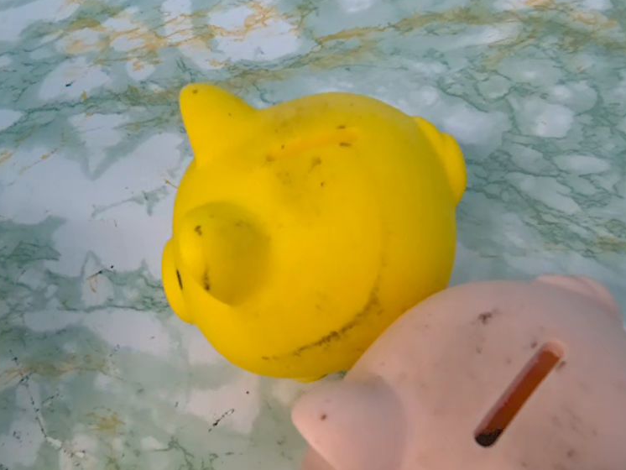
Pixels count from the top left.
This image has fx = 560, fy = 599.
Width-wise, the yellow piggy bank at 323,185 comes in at 99 millimeters.
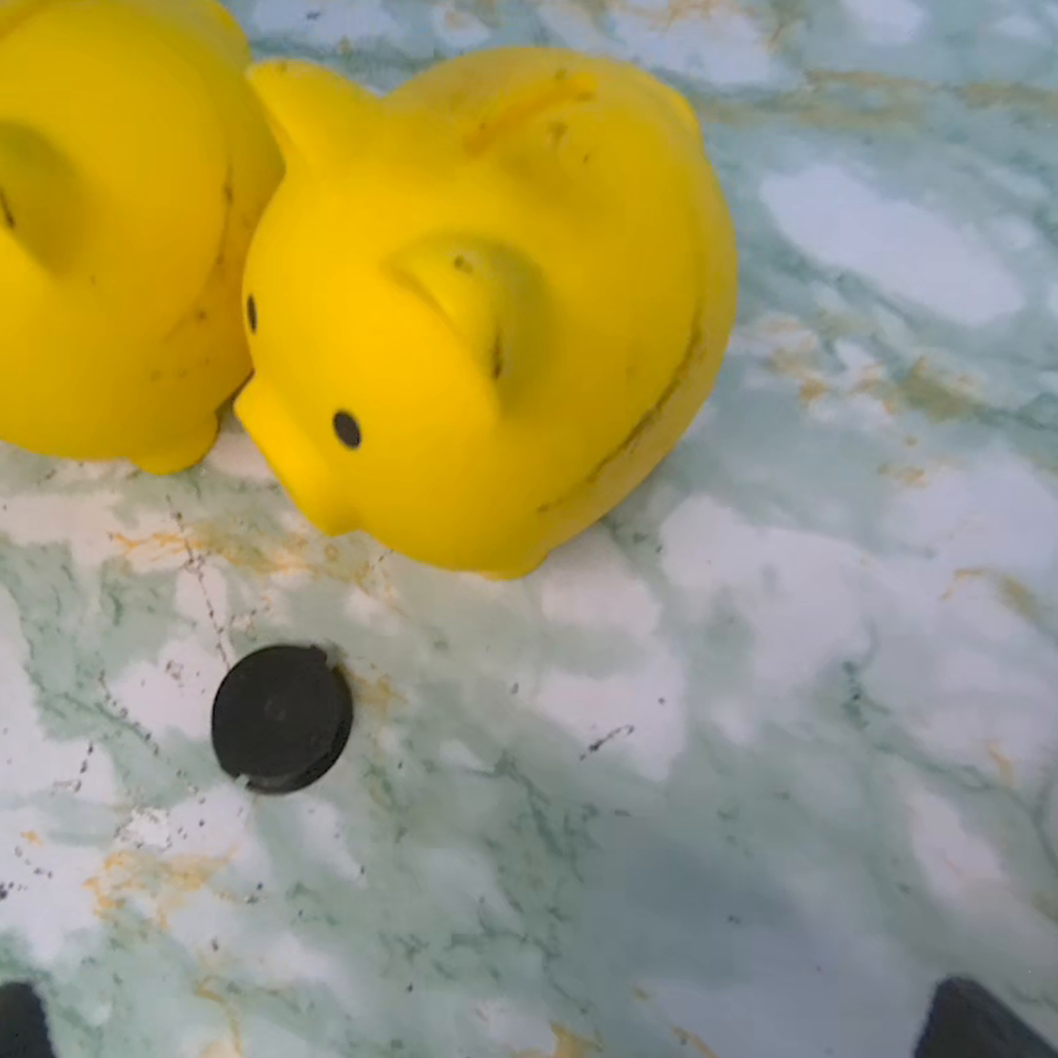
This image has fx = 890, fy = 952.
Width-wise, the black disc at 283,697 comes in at 35 millimeters.
